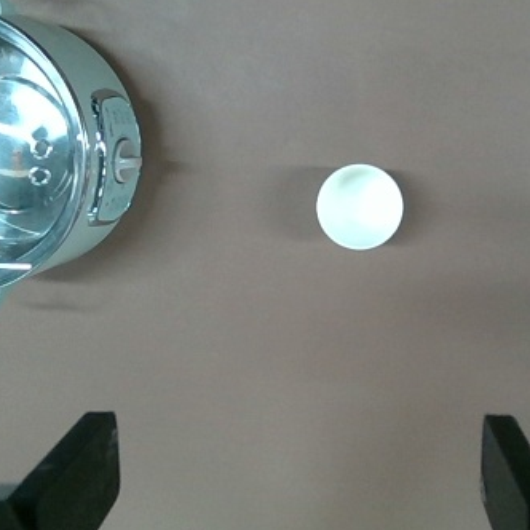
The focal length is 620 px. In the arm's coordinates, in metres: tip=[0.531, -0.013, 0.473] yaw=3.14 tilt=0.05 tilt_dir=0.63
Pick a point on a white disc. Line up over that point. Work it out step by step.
White disc: at (359, 208)
Spot straight below the gripper: (346, 227)
Gap right in the image ≈ 0.012 m
Gap up in the image ≈ 0.017 m
Image right, in the arm's axes = (cos(yaw), sin(yaw)) = (cos(3.14), sin(3.14)) = (-1.000, 0.002)
Image up, in the arm's axes = (-sin(yaw), cos(yaw)) = (-0.002, -1.000)
Move = gap right × image right + gap up × image up = 0.012 × (-1.000, 0.002) + 0.017 × (-0.002, -1.000) = (-0.012, -0.017) m
New position = tip + move = (0.531, -0.013) + (-0.012, -0.017) = (0.519, -0.030) m
Distance to move = √((-0.012)² + (-0.017)²) = 0.021 m
Lined up already (within 0.02 m)? 0.021 ≥ 0.02, so no
